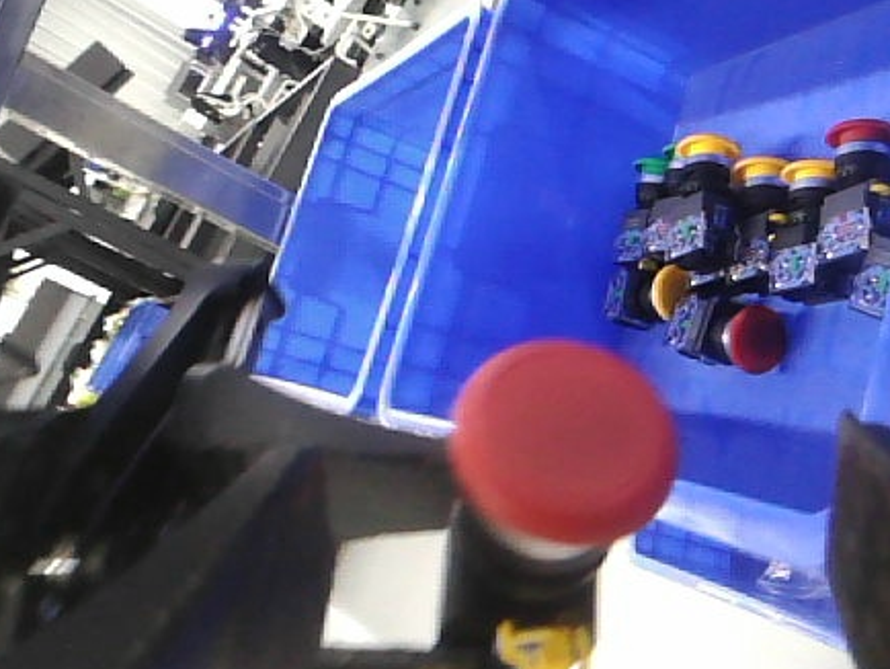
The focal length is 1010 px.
**Teleop here, how wide is the glossy red round-capped button near column 560, row 442 so I can set the jaws?**
roughly 3.5 centimeters

**Estimate depth: the deep blue plastic crate near column 347, row 257.**
It's roughly 109.9 centimeters from the lens.

**From this vantage point, how far off is the glossy red round-capped button near column 560, row 442?**
It's roughly 15.9 centimeters from the lens.

